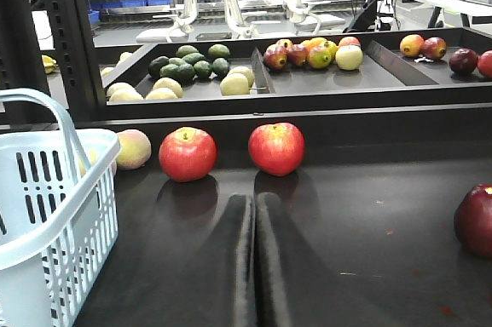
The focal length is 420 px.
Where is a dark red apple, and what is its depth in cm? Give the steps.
Position in the image: (462, 62)
Endpoints: (454, 52), (472, 70)
Span in pixels = sqrt((472 - 454)**2 + (70 - 52)**2) = 25 px
True span ~ 7.0 cm
Distance from the camera = focal length * true span / span in pixels = 420 * 7.0 / 25 = 117.6 cm
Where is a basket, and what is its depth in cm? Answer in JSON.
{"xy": [43, 184], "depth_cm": 59.3}
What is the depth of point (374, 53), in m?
1.473
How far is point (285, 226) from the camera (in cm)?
9.9
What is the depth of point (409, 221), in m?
0.590
